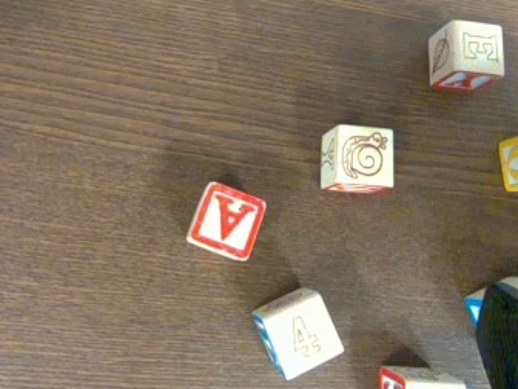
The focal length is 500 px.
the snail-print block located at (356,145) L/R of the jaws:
right
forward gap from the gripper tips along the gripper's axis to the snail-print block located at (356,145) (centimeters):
16.0
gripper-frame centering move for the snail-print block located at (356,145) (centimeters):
right 6.3 / down 4.6
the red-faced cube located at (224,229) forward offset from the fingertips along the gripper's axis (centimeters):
12.6
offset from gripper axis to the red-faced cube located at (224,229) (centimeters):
left 0.5 / down 7.3
